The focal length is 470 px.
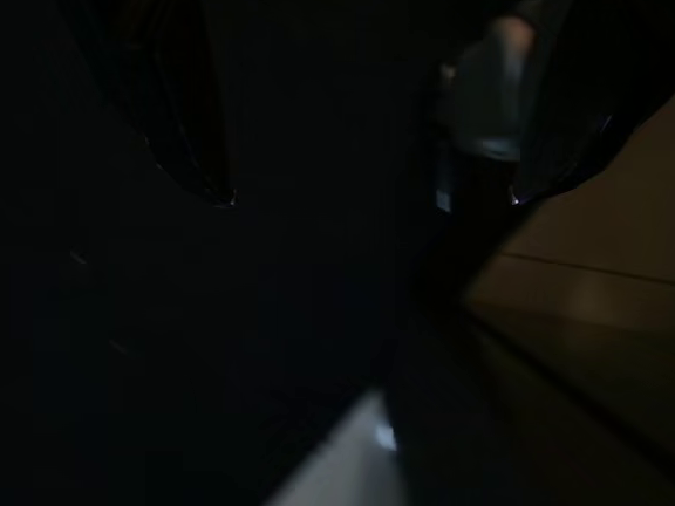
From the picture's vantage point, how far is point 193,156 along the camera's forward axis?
85 mm

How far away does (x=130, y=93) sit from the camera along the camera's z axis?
7.1 cm

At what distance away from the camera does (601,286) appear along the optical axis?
83.1 cm

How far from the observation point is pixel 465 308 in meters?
0.770

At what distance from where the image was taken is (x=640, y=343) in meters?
0.824

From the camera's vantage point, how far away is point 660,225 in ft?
2.733

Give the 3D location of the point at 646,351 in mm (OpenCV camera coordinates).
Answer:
(542, 174, 805)

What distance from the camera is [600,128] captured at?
0.083 m

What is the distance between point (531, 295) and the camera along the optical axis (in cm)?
81.2

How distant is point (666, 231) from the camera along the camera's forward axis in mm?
833
